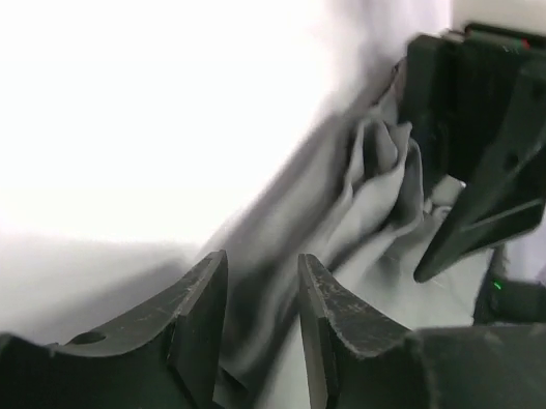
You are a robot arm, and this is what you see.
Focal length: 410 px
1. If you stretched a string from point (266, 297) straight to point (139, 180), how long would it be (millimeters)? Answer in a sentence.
The distance separating point (266, 297) and point (139, 180) is roughly 80 mm.
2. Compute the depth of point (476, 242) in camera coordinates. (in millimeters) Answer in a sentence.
Measured from the camera, point (476, 242) is 223 mm away.
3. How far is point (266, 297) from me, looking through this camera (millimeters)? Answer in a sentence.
The z-distance from the camera to point (266, 297) is 184 mm.
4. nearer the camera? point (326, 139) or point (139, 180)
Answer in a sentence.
Out of point (326, 139) and point (139, 180), closest to the camera is point (139, 180).
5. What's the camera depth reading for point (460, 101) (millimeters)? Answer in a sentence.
The distance between the lens and point (460, 101) is 238 mm.
